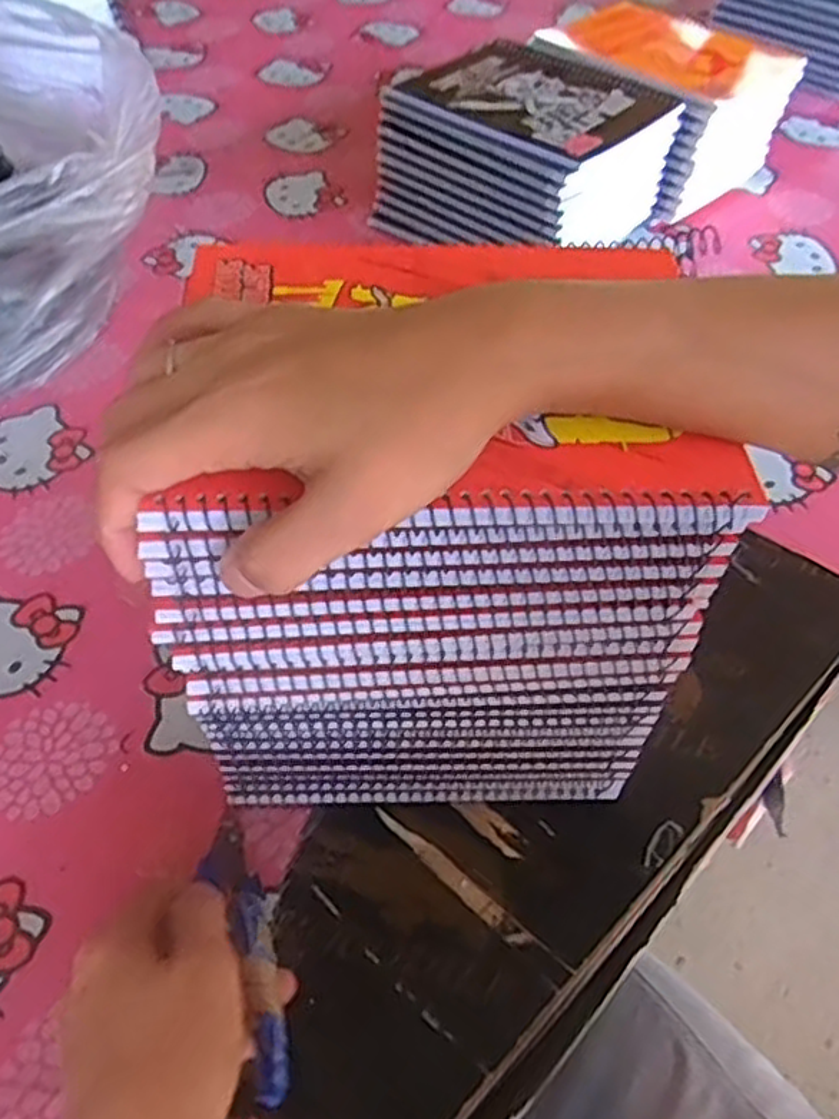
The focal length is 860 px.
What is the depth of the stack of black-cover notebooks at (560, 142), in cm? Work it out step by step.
Edge pixels: (378, 120), (704, 129)
Real size: about 28.1 cm
Apparent size = sqrt((704 - 378)^2 + (129 - 120)^2) = 326 px
Distance from the camera = focal length * real size / apparent size = 860 * 28.1 / 326 = 74.1 cm
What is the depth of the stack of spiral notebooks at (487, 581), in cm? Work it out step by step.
Edge pixels: (140, 515), (763, 515)
Real size: about 28.1 cm
Apparent size = 763 - 140 = 623 px
Distance from the camera = focal length * real size / apparent size = 860 * 28.1 / 623 = 38.8 cm
